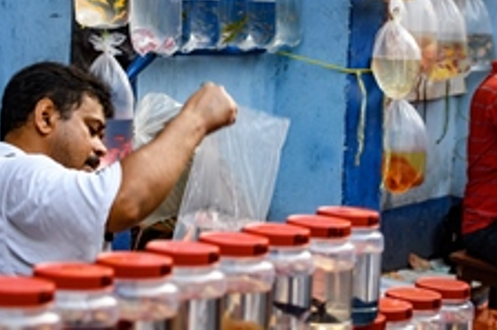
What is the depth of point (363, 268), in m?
2.53
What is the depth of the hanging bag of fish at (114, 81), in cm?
454.7
